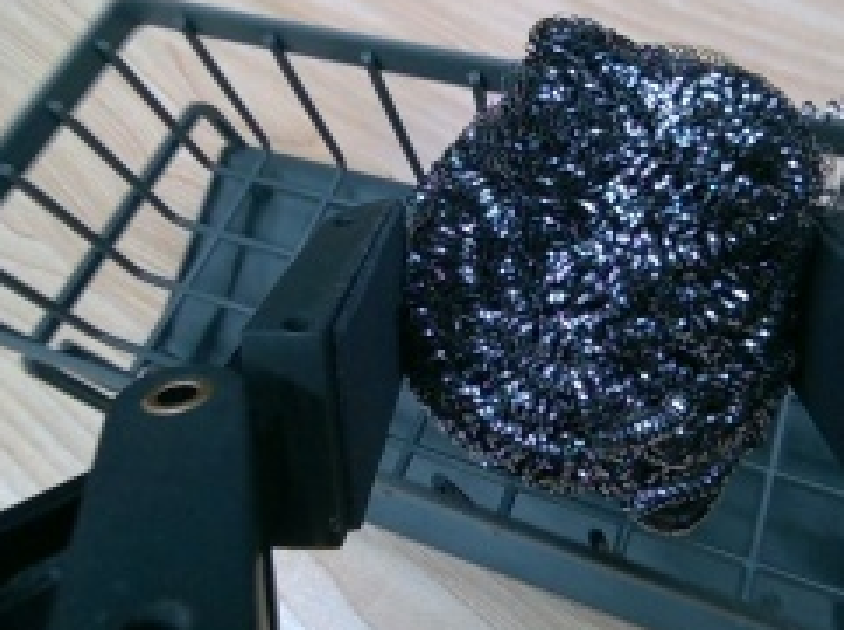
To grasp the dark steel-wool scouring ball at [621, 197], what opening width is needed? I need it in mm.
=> 51 millimeters
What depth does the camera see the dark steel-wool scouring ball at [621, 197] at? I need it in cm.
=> 8.9 centimeters
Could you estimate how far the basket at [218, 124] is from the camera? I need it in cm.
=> 23.5 centimeters
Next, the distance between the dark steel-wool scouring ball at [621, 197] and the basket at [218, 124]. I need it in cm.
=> 18.4 centimeters
